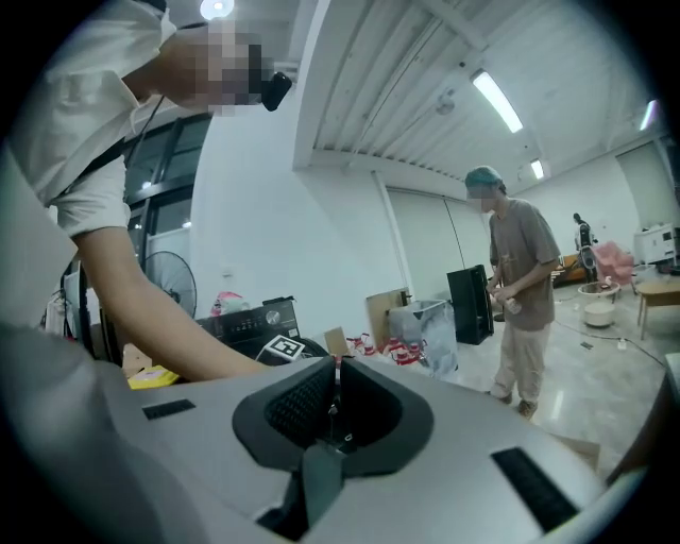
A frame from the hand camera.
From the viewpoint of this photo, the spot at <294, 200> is 1.69 metres away.
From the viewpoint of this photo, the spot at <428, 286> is 2.42 metres away.
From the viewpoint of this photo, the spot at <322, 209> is 1.78 metres away.
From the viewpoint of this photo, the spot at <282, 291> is 1.52 metres away.
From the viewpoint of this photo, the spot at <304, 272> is 1.62 metres away.
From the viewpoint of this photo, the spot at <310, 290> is 1.61 metres away.
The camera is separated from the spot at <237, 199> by 1.47 metres.
